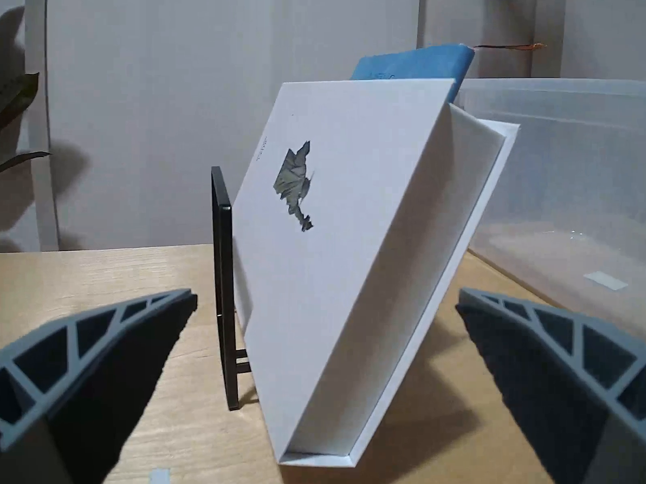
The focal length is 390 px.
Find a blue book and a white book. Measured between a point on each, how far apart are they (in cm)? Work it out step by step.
Blue book: at (439, 60), depth ~ 22.5 cm
White book: at (370, 179), depth ~ 16.8 cm
Difference across the image ~ 8.4 cm
Depth difference = 22.5 - 16.8 = 5.7 cm
Straight-line distance = sqrt(difference across the image**2 + depth difference**2) = sqrt(8.4**2 + 5.7**2) = 10.2 cm
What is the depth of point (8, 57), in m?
0.998
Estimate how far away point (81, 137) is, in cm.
129.1
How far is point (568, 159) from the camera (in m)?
0.352
